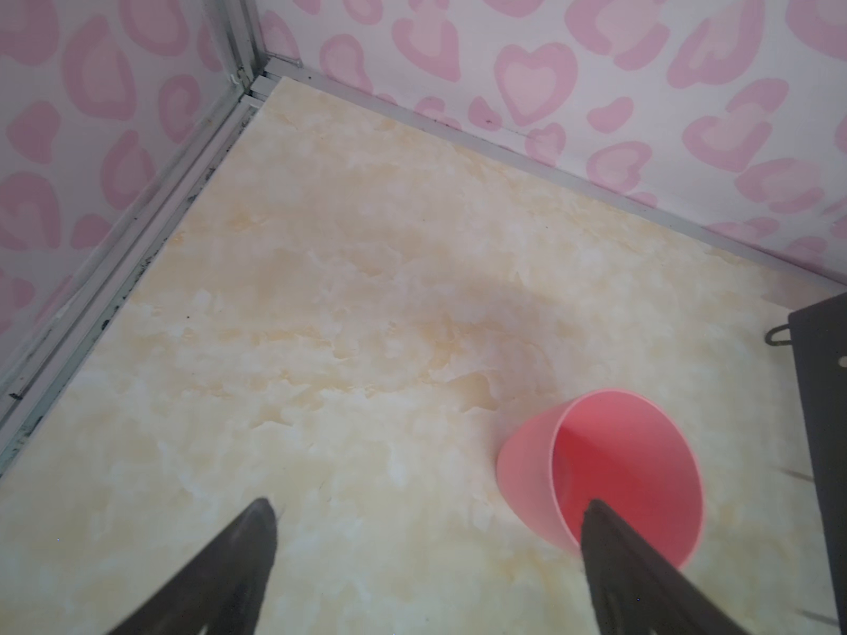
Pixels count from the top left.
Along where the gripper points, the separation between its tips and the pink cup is 0.103 m.
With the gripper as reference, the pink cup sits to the right.
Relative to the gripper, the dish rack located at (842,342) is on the right.
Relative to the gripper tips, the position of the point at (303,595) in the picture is lower.
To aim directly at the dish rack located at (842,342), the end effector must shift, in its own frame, down.
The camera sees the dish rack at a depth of 0.270 m.
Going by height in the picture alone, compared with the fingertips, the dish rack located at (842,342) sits higher.
